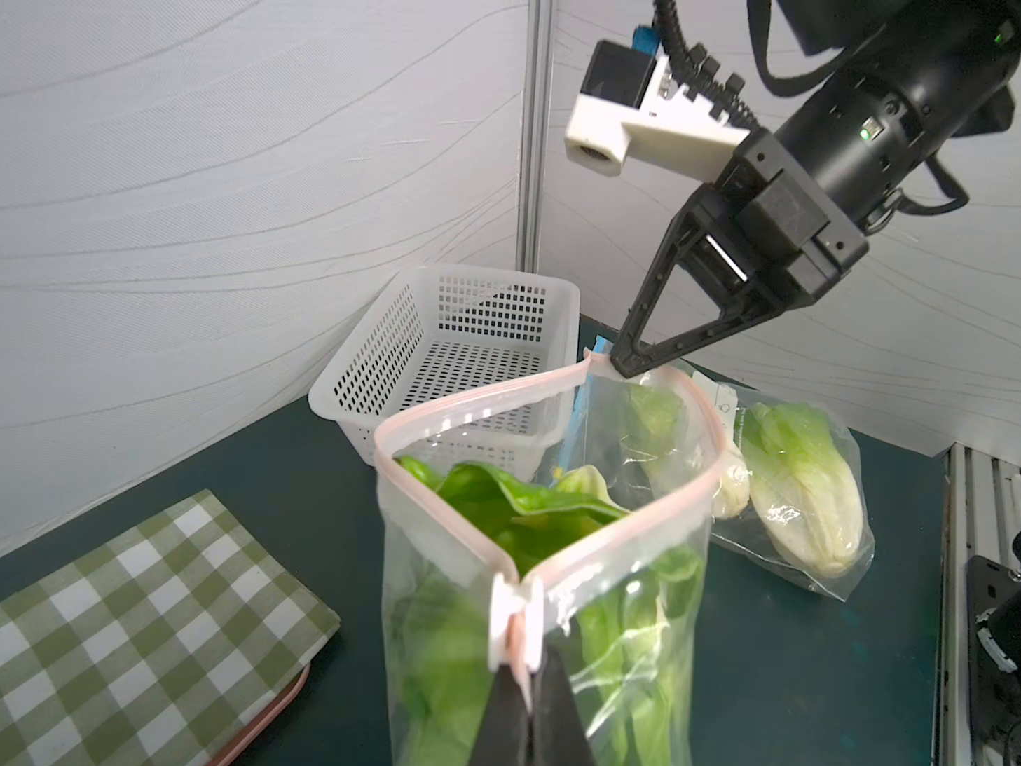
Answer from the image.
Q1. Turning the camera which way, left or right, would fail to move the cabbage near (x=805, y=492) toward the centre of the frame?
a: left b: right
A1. a

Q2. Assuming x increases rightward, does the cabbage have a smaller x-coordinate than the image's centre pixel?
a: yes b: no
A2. b

